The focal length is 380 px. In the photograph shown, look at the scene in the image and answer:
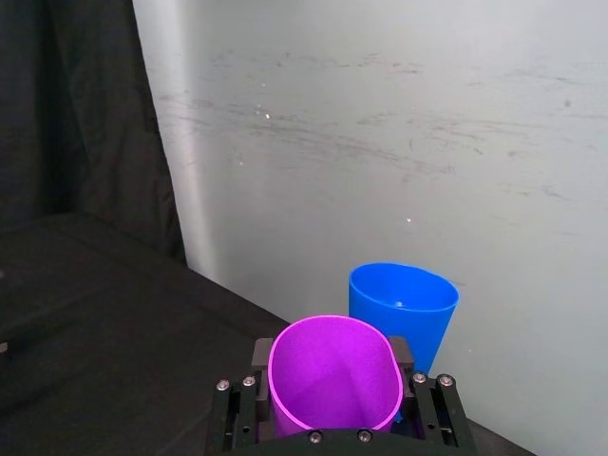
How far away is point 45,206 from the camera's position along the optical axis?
0.730 meters

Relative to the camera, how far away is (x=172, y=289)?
20.36 inches

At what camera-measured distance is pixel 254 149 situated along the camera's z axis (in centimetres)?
80.5

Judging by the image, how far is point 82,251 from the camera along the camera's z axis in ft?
2.007

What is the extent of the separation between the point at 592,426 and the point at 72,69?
1.090 metres

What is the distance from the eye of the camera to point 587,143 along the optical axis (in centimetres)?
45.4

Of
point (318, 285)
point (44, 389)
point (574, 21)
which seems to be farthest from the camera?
point (318, 285)

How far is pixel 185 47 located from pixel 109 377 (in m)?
0.713

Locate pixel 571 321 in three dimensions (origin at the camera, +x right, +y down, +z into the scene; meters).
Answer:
(0.387, 0.134, 0.535)

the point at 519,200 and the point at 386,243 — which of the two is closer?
the point at 519,200

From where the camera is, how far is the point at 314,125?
2.258 ft

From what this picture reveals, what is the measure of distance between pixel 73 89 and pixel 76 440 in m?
0.664

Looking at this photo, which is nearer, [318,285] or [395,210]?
[395,210]

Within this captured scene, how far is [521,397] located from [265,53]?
0.760 m

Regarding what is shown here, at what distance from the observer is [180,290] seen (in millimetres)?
515

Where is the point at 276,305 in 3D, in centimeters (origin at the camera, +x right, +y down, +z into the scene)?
(-6.7, 19.6, 95.8)

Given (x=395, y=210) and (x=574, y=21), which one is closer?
(x=574, y=21)

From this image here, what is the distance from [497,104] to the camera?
498mm

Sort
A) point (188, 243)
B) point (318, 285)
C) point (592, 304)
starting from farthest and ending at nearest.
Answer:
point (188, 243) > point (318, 285) > point (592, 304)

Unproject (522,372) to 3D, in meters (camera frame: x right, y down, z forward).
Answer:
(0.360, 0.238, 0.611)

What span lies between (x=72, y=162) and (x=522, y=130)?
2.675 feet

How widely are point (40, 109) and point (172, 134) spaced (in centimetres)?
32.3

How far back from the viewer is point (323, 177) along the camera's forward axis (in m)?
0.717
